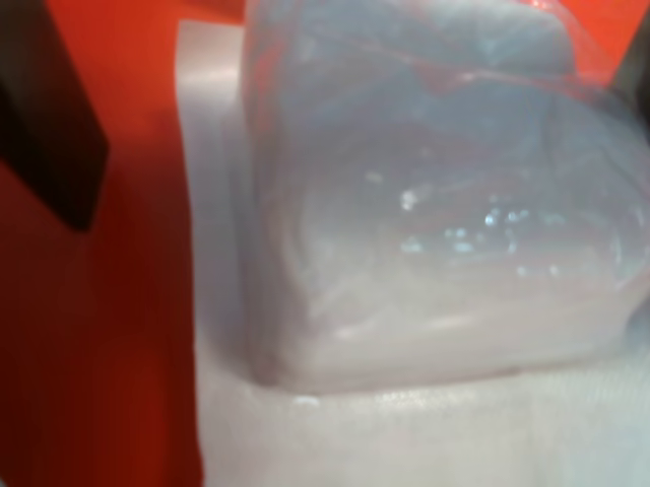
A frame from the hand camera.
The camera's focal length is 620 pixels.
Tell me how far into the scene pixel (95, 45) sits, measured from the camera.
Estimated at 12.6 cm.
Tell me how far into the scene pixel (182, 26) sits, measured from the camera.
Estimated at 12.8 cm.
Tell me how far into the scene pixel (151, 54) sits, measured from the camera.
Estimated at 12.5 cm.
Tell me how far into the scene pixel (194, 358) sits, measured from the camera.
Estimated at 9.0 cm.
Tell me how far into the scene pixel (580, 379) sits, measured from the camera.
Estimated at 8.4 cm.
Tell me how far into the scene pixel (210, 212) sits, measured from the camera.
Estimated at 10.1 cm.
